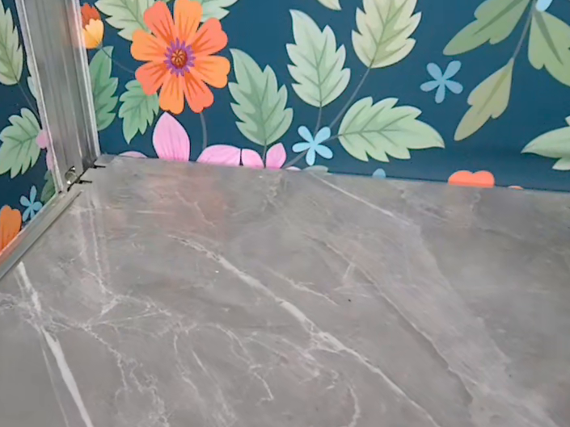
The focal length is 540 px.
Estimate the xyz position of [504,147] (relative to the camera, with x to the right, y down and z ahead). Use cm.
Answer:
(15.9, -4.3, 46.6)

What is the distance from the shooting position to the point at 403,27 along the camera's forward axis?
43.9 cm

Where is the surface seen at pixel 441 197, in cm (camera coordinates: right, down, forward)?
(10.6, -0.7, 42.5)

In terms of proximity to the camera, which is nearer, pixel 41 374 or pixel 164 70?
pixel 41 374

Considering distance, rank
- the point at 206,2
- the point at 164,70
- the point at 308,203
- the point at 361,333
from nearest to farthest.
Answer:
the point at 361,333, the point at 308,203, the point at 206,2, the point at 164,70

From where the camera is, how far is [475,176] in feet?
1.564

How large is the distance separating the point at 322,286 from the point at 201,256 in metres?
0.080

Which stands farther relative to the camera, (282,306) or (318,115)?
(318,115)

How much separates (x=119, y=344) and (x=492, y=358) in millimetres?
190

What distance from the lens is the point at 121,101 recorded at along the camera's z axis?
499 mm

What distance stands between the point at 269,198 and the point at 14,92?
237 millimetres

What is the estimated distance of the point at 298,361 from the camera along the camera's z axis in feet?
0.907

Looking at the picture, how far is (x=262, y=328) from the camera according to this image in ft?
0.968

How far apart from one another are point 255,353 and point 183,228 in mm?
128

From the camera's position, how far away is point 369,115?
1.538 ft

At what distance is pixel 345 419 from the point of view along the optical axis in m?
0.248

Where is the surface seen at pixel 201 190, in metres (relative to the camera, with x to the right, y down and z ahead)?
(-0.069, -0.015, 0.424)

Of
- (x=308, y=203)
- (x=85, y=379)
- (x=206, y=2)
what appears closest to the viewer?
(x=85, y=379)

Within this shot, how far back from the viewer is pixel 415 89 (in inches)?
17.95

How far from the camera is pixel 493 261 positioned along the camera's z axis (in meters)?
0.361

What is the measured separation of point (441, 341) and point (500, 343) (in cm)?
2.8

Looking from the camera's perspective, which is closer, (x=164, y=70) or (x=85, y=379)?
(x=85, y=379)

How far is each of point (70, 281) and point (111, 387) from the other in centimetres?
9.4
